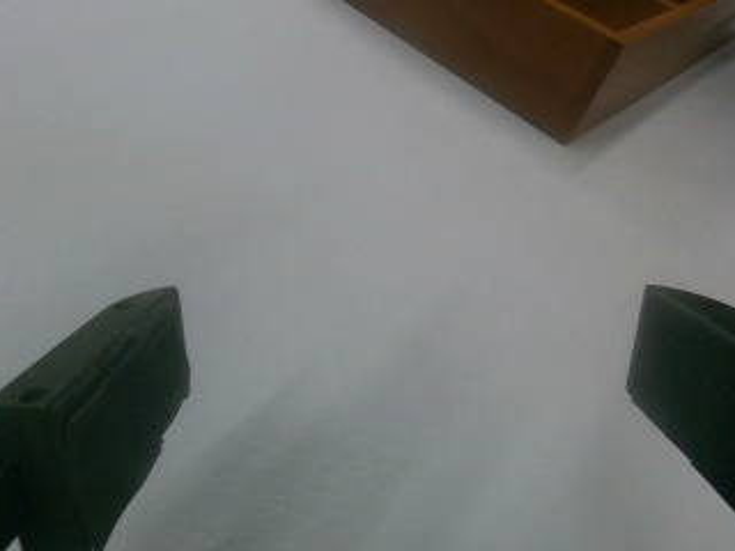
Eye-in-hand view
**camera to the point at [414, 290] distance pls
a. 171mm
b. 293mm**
a

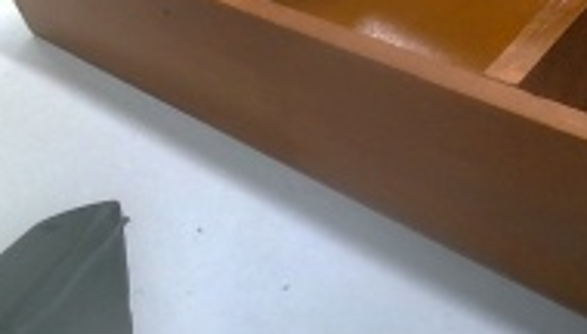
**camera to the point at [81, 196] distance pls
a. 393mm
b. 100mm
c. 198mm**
c

